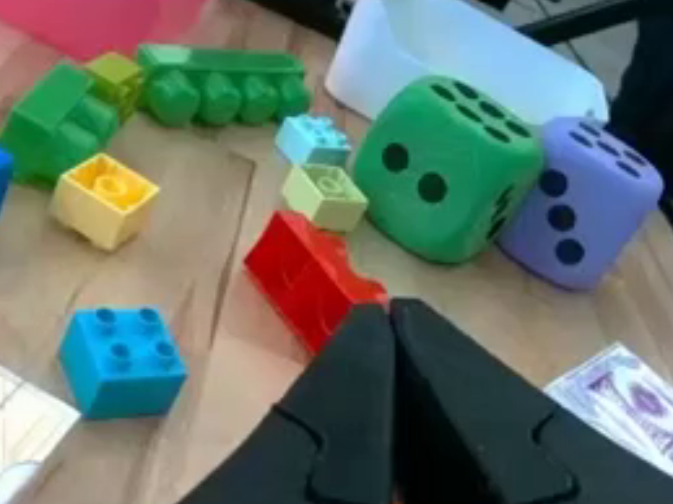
- Compare the spot at <3, 40> with the spot at <287, 406>: which one is closer to the camera?
A. the spot at <3, 40> B. the spot at <287, 406>
- B. the spot at <287, 406>
- If I drew a straight line from the spot at <3, 40> to the spot at <274, 141>, how long would it be?
A. 32.2 centimeters B. 16.3 centimeters
- B. 16.3 centimeters
- Checking: how far is the spot at <274, 141> from my camera right now?
A. 50.4 centimeters B. 83.8 centimeters C. 139.3 centimeters D. 231.4 centimeters
- A. 50.4 centimeters
- From where this photo was taken, how far away is the spot at <40, 279>?
A. 20.8 centimeters B. 31.7 centimeters
- B. 31.7 centimeters
- Quick one: the spot at <469, 58> nearer the lens than the spot at <219, 102>?
A. No B. Yes
- A. No
- Find the distance between the spot at <177, 448> and the camera.
A. 28.5 centimeters B. 14.6 centimeters C. 3.8 centimeters D. 7.5 centimeters
- A. 28.5 centimeters
- Distance of the spot at <177, 448> relative to the spot at <219, 102>?
A. 3.0 centimeters B. 23.9 centimeters C. 6.1 centimeters D. 12.0 centimeters
- B. 23.9 centimeters
